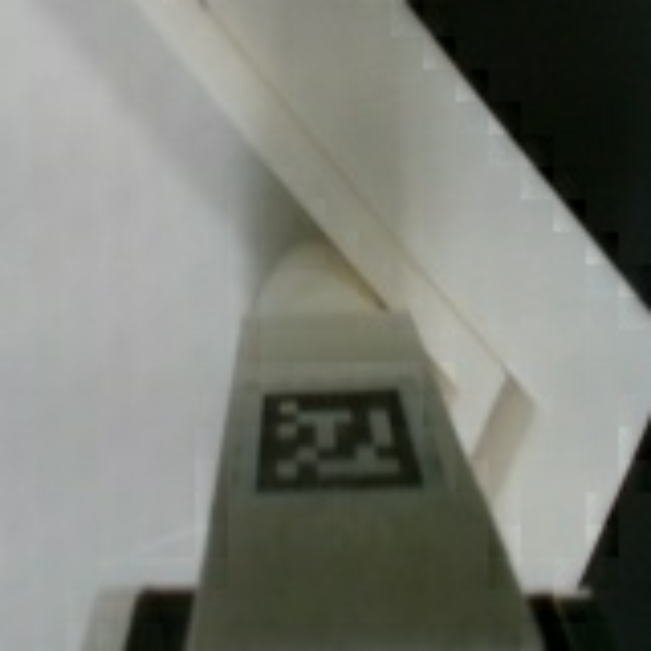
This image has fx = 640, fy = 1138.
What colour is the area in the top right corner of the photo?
Black
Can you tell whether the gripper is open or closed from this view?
No, it isn't clear from this view whether the gripper is open or closed.
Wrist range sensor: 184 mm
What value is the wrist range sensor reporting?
The wrist range sensor reports 184 mm.
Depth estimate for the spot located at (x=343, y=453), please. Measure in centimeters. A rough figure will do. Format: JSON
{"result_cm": 8}
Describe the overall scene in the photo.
A grey tapered part with a square black-and-white marker extends up from the bottom of the view, with a pale rounded shape at its far end. Beside it, a large pale angled piece with a raised edge runs diagonally across the upper right. The left side is a plain light surface, and dark areas show at the right.
